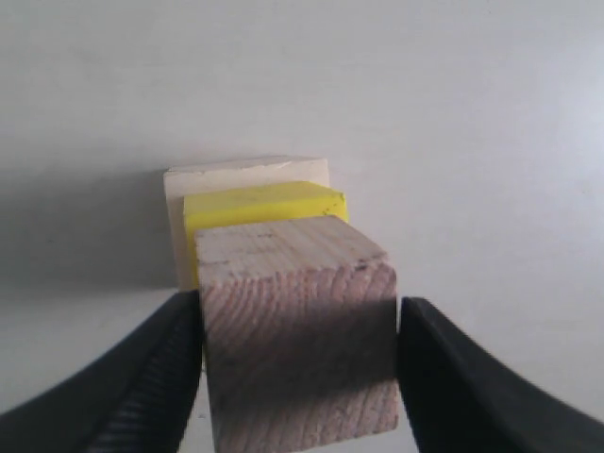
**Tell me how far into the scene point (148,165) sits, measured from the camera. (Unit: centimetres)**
28.6

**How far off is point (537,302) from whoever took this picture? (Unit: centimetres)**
36.2

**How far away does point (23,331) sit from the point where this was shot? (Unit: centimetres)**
28.4

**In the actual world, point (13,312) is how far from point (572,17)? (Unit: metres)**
0.420

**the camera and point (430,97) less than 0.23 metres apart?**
no

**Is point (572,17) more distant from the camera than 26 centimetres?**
yes

